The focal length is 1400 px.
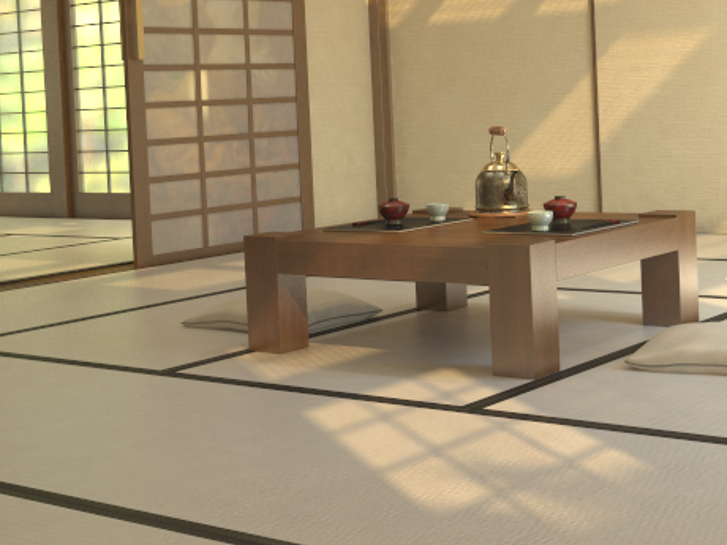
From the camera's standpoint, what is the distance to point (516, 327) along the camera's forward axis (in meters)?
3.67

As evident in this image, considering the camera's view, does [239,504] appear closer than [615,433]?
Yes

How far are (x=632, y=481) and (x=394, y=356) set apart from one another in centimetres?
146

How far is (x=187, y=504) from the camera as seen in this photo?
266 centimetres

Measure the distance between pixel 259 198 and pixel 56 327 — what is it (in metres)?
2.56

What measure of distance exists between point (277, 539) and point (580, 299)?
2.77 meters

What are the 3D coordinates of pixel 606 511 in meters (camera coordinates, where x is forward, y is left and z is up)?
(2.51, -0.43, -0.42)

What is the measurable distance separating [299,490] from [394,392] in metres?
0.89

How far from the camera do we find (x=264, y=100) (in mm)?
7328

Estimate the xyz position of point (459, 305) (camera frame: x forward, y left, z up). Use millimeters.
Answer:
(4928, -334, -114)

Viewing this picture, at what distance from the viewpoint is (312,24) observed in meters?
7.77

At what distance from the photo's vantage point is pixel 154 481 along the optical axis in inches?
112

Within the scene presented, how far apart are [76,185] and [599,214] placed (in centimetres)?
620

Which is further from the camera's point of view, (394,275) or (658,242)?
(658,242)

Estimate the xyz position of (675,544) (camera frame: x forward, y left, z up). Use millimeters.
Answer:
(2316, -504, -436)

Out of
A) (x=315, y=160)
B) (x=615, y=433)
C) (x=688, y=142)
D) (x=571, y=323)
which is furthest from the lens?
(x=315, y=160)

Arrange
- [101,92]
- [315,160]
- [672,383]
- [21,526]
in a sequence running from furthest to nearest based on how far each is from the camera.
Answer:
[101,92] → [315,160] → [672,383] → [21,526]

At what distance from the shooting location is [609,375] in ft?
12.1

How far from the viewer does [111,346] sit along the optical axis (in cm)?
446

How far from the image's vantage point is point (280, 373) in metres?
3.90

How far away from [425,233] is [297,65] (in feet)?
11.6

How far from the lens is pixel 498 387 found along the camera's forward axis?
358 cm

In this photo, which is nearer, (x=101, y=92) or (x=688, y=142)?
(x=688, y=142)
